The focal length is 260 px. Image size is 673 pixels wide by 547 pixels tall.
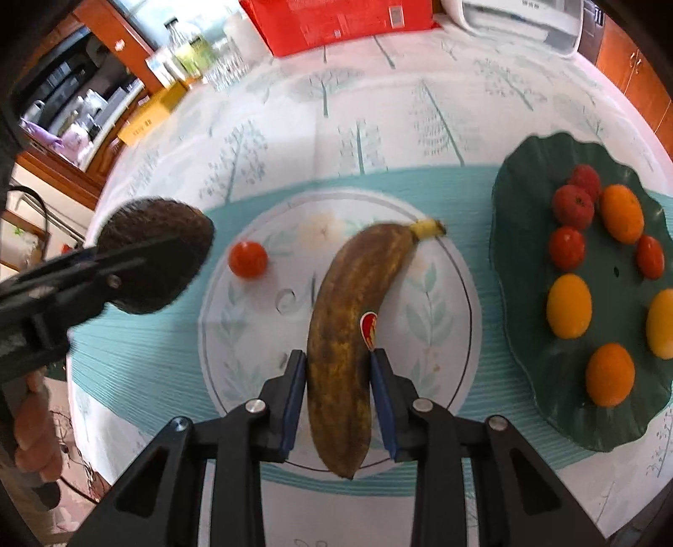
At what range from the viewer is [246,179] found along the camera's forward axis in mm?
217

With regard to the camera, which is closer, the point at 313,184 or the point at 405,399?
the point at 405,399

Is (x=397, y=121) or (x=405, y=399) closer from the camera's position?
(x=405, y=399)

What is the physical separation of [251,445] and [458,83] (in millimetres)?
338

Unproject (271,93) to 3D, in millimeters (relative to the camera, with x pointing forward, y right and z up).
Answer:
(260, -87, 260)

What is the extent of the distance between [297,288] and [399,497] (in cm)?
15.7

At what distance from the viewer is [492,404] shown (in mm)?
122

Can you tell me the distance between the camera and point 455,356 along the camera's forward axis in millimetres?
136

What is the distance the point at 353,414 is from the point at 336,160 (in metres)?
0.186

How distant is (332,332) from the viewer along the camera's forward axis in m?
0.112

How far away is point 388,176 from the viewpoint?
17.8cm

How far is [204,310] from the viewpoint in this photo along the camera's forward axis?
19.1cm

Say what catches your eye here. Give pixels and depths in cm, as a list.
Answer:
- small red tomato (248, 258): 16.5 cm
- dark green leaf-shaped plate (526, 202): 12.7 cm
- round white printed mat (261, 337): 17.1 cm

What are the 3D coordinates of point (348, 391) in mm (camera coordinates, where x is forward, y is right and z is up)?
(103, 5, -43)

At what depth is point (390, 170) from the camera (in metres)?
0.179

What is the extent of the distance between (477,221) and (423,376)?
0.107 meters

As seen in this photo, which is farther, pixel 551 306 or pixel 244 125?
pixel 244 125

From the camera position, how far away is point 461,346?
0.448ft
